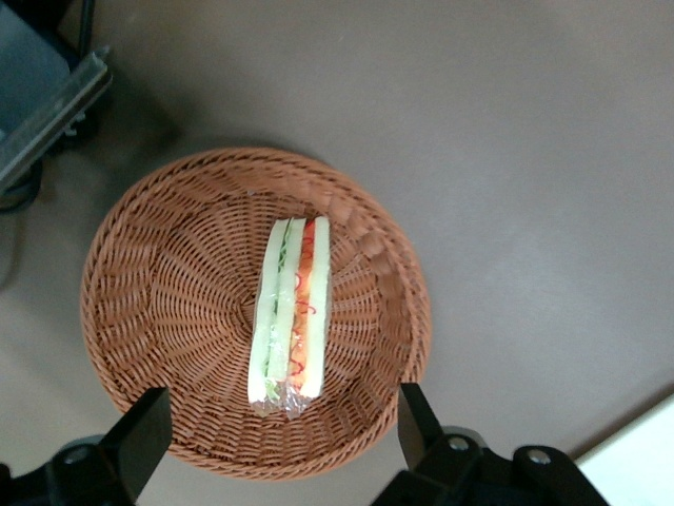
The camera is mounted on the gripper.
### In this image, is the sandwich @ (290,316) narrower than 33mm? Answer yes or no.
no

### Where along the depth axis is the basket @ (158,316), counting from the camera? In millimetres, please.
about 382mm

### How far off is the sandwich @ (290,316) from whoever took this picture? In millimetres, please.
about 288mm

